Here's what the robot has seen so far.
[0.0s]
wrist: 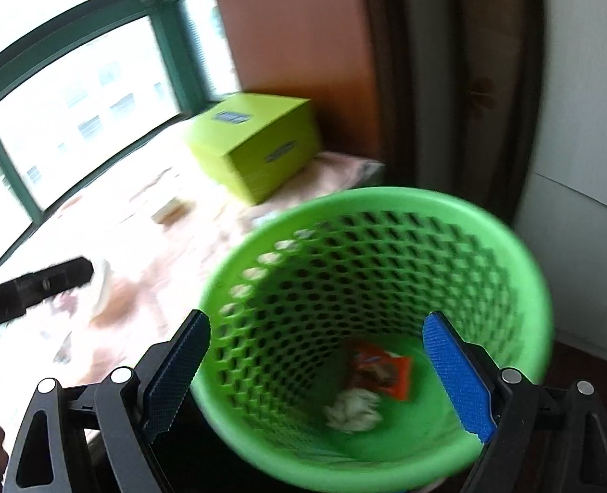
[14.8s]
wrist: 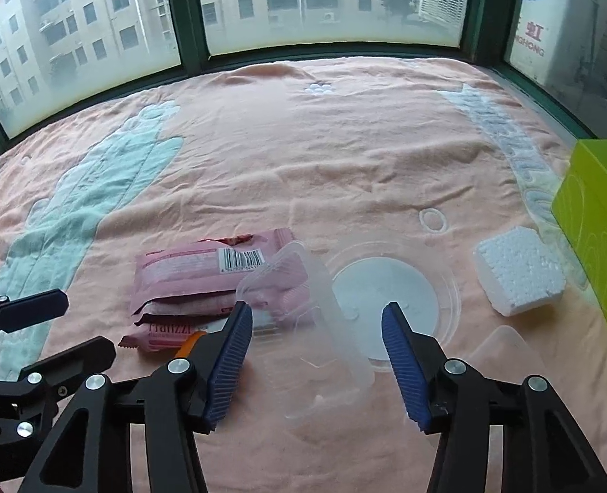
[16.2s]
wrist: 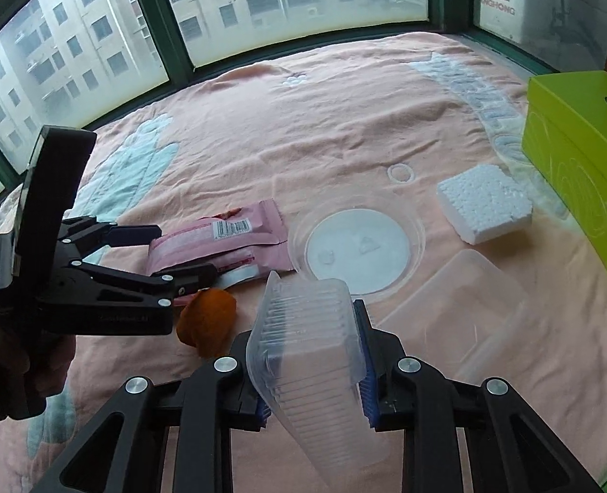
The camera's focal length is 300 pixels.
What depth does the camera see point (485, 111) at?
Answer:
It's 0.286 m away.
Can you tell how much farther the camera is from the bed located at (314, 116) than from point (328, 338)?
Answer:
My estimate is 0.242 m.
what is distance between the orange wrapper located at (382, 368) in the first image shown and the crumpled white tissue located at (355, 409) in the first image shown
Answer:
That's roughly 0.066 m.
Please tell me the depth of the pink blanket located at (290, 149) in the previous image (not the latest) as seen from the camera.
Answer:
About 0.291 m.
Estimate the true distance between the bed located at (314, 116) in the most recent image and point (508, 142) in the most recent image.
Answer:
About 0.226 m, straight-line.
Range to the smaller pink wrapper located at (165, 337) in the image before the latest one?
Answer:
Around 0.167 m.
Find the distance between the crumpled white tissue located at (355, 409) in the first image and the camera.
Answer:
About 0.328 m.
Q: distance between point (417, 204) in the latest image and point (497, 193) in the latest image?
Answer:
0.067 m or so.
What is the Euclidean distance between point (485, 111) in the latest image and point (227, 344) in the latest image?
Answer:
0.372 m or so.
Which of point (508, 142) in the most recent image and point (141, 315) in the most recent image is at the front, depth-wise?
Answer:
Point (141, 315) in the most recent image sits closer.
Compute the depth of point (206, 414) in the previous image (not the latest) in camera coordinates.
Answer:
Maybe 0.064 m.
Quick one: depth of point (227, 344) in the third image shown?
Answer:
The camera is 0.190 m from point (227, 344) in the third image shown.
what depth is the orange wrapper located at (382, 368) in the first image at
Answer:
Looks like 0.359 m.
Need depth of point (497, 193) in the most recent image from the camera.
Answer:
Roughly 0.180 m from the viewpoint.
